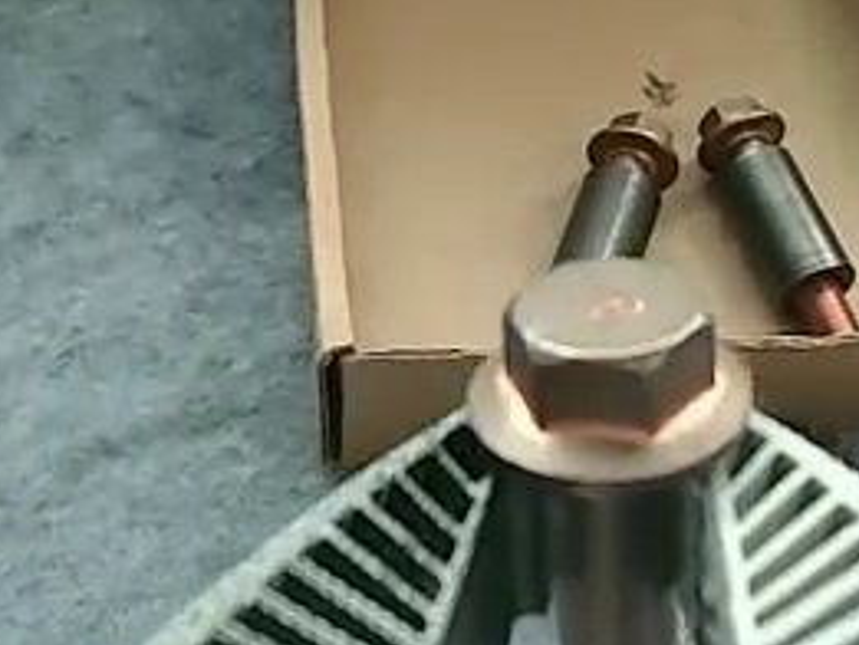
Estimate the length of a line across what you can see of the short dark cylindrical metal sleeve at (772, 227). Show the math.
True span ≈ 1.7 cm
Opposite edges: (743, 243), (816, 204)
Span in the image = sqrt((816 - 743)^2 + (243 - 204)^2) = 83 px
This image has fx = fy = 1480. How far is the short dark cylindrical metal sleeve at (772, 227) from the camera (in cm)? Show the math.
Depth = focal length * true span / span in the image = 1480 * 1.7 / 83 = 30.3 cm
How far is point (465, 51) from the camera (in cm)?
35.2
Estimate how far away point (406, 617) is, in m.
0.10
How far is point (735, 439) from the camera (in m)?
0.11
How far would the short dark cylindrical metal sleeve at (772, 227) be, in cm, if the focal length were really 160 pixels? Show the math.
Depth = focal length * true span / span in the image = 160 * 1.7 / 83 = 3.3 cm
